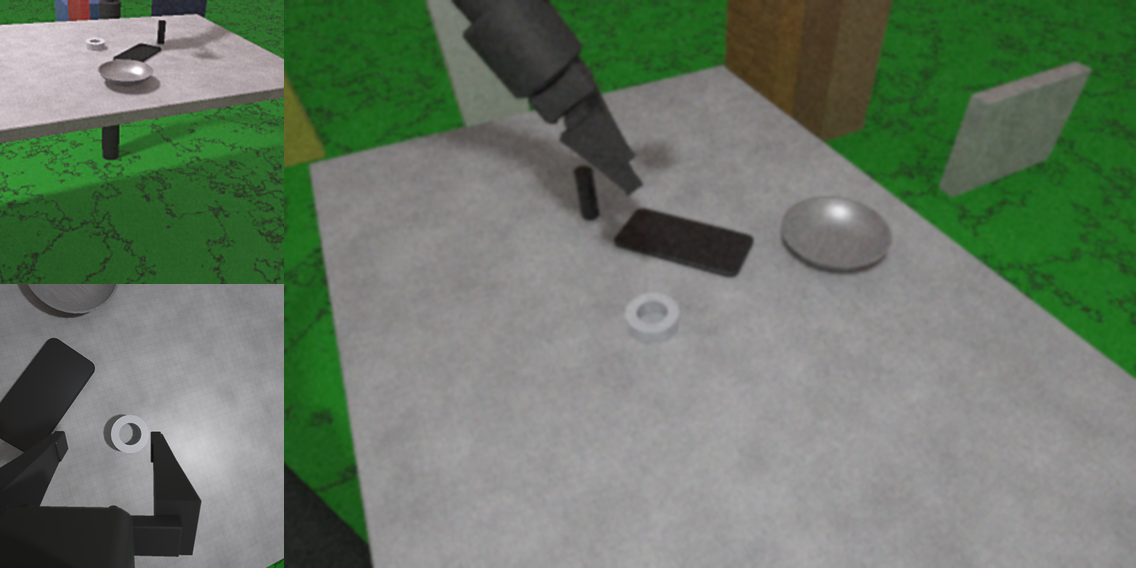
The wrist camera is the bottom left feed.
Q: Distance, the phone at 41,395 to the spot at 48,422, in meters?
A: 0.037 meters
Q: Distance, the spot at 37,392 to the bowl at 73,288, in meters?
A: 0.163 meters
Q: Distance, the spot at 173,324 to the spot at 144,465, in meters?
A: 0.230 meters
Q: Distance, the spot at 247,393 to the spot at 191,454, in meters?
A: 0.146 meters
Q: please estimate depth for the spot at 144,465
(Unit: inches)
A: 12.9 inches
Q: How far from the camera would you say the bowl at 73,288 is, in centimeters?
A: 31.5 centimeters
